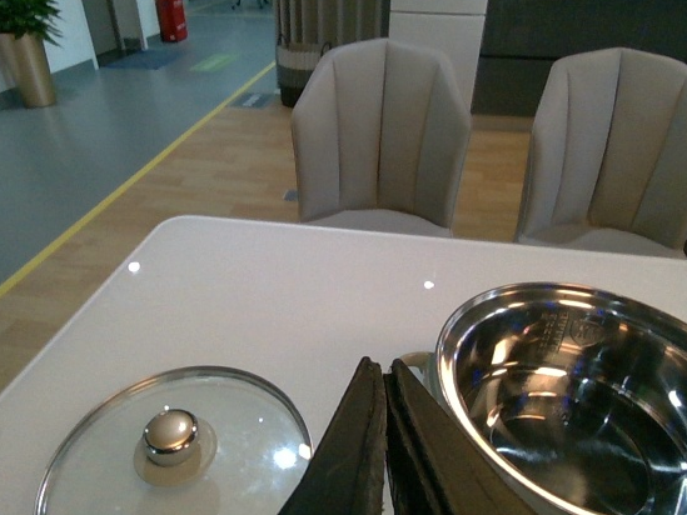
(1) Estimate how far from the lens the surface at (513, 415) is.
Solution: About 18.2 inches.
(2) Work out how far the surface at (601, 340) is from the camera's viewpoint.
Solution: About 17.6 inches.
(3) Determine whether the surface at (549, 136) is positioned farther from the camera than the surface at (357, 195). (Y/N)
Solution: N.
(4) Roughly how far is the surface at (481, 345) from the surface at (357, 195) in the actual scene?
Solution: About 44.2 inches.
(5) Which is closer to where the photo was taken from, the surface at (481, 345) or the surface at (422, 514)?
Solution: The surface at (422, 514).
